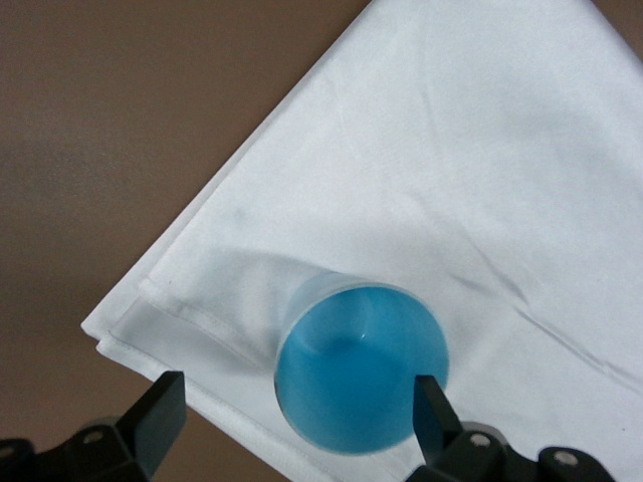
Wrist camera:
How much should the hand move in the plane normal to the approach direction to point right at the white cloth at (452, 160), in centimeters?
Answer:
right 9.2; up 10.9
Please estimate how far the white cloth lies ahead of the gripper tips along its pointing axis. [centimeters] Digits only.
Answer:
9.4
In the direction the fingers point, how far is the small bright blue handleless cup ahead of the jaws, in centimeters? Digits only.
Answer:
8.3
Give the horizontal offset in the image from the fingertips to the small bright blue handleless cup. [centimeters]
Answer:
right 3.3
